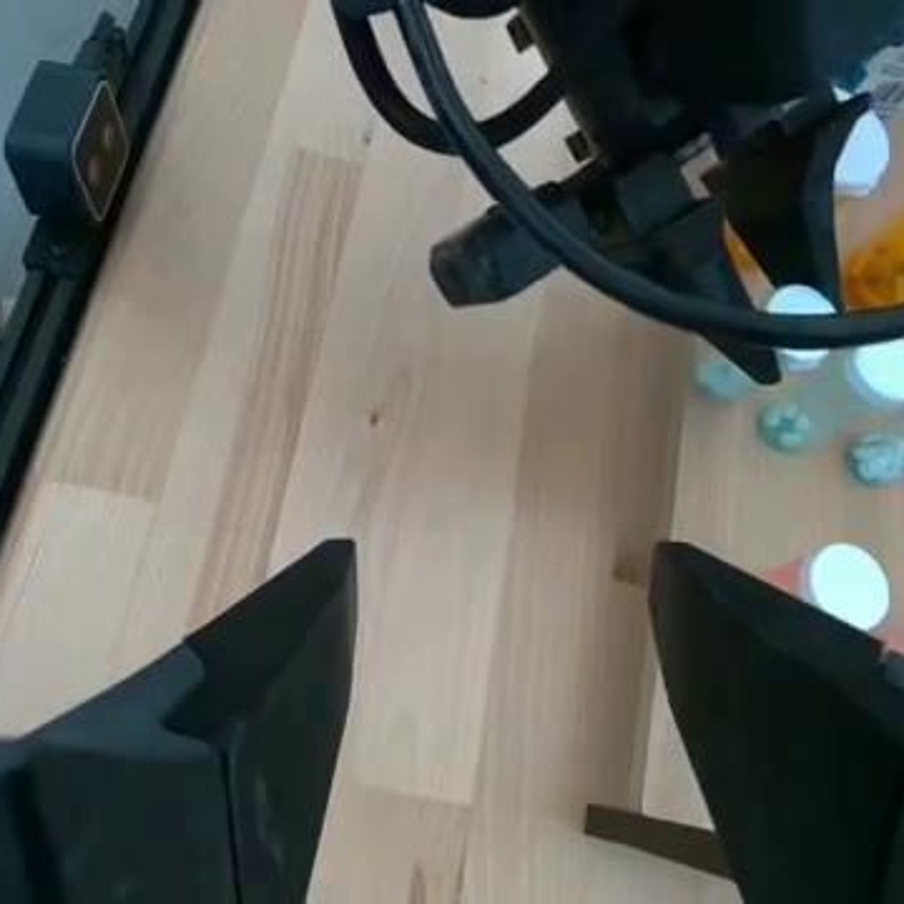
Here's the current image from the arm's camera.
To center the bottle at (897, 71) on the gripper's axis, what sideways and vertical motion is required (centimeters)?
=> It's 21.0 cm right and 9.0 cm up.
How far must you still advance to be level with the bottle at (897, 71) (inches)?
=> Estimated 12.5 in.
